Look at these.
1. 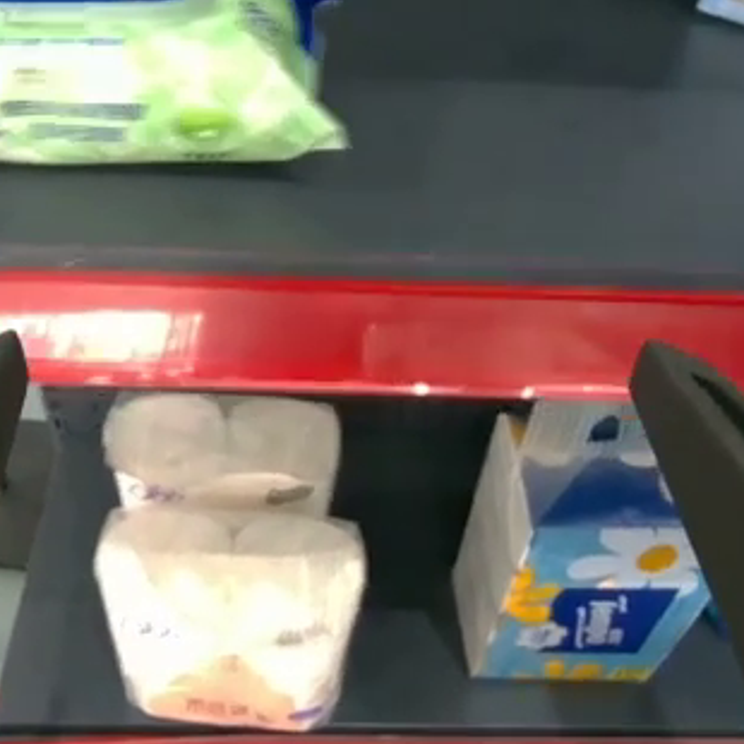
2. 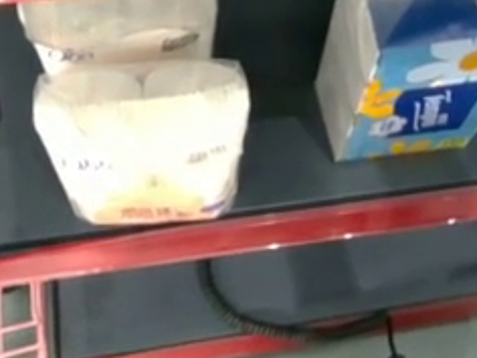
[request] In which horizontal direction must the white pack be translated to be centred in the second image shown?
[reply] right
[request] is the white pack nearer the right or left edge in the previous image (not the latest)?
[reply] left
